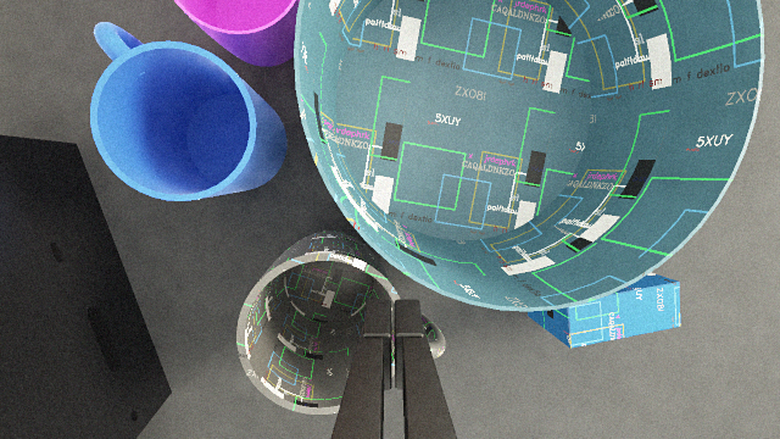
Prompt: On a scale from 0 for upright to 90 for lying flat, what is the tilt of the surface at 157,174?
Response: 0 degrees.

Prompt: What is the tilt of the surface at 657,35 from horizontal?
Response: 83 degrees.

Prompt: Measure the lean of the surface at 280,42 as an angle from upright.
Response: 2 degrees.

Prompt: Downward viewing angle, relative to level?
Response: 80 degrees.

